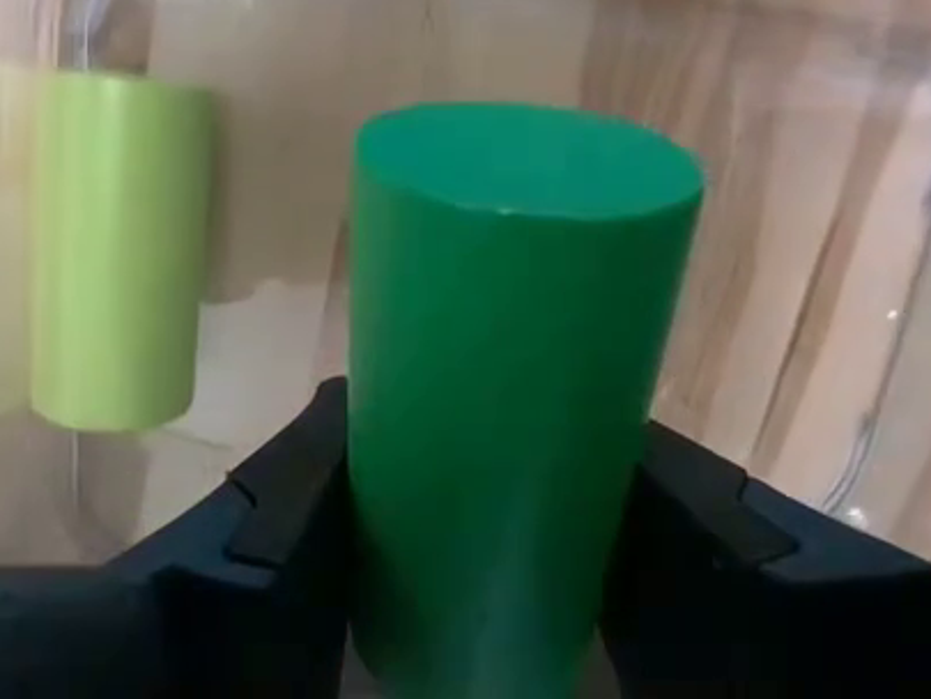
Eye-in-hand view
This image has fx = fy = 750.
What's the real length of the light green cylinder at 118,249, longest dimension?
about 6.1 centimetres
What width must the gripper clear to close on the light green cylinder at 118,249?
about 2.9 centimetres
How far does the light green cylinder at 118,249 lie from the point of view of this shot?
about 12.4 centimetres
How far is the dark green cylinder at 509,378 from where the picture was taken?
about 6.2 centimetres
